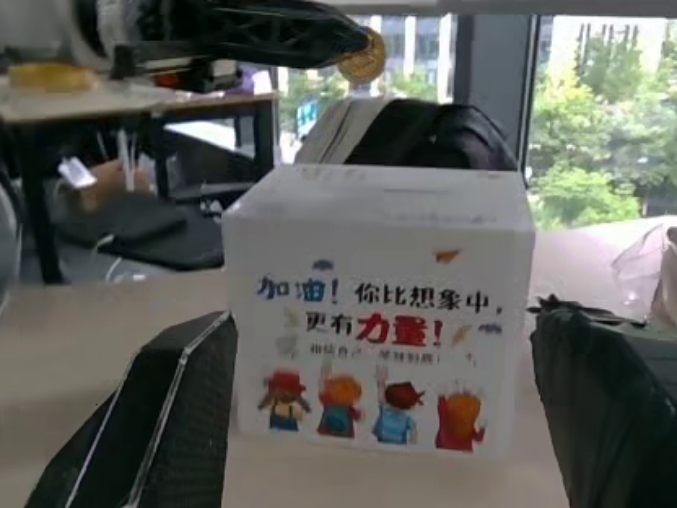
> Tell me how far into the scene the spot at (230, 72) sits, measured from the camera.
32.5 cm
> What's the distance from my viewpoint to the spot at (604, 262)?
65.6 cm
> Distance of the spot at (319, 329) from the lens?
38.5 cm
